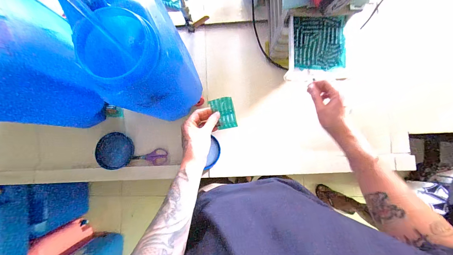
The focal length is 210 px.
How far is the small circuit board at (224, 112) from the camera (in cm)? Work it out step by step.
Edge pixels: (219, 98), (226, 128)
True size ≈ 7.2 cm
Size in pixels = √((226 − 219)² + (128 − 98)²) = 31 px
Depth = focal length × true size ÷ size in pixels = 210 × 7.2 ÷ 31 = 48.8 cm
